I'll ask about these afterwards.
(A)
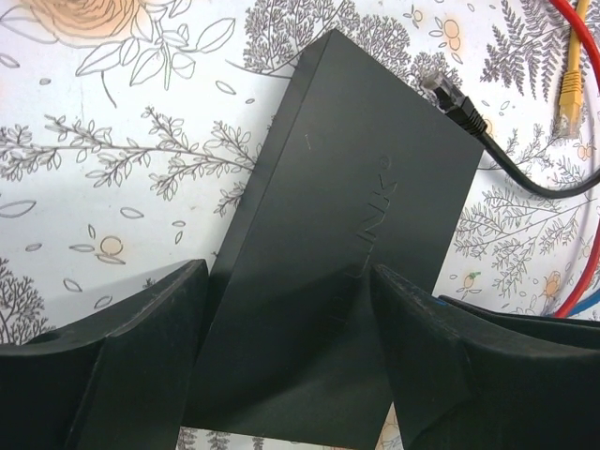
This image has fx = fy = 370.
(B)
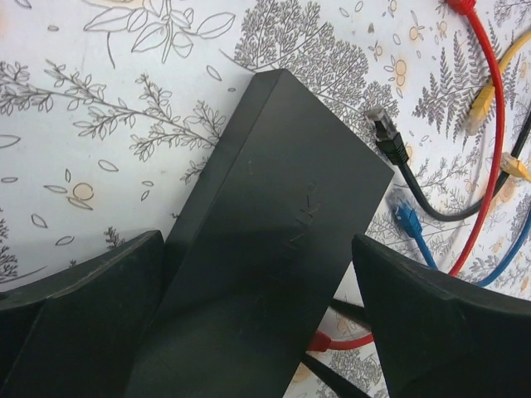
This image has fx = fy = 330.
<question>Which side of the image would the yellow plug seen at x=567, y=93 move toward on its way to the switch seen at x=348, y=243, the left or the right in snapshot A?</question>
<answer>left</answer>
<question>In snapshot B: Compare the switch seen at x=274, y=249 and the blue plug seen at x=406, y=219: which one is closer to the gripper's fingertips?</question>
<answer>the switch</answer>
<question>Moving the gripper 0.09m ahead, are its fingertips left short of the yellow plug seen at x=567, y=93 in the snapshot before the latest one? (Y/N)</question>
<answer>Y</answer>
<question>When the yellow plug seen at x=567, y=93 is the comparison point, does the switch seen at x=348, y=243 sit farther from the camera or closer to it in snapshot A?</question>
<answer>closer</answer>
